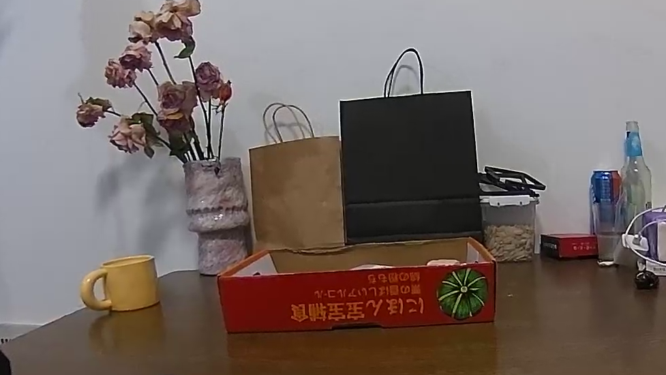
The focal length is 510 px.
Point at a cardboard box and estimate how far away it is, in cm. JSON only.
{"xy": [278, 288], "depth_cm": 58.9}
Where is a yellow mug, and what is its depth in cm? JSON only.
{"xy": [127, 279], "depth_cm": 76.2}
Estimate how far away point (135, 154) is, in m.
1.151
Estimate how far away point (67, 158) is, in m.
1.192
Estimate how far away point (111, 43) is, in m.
1.114
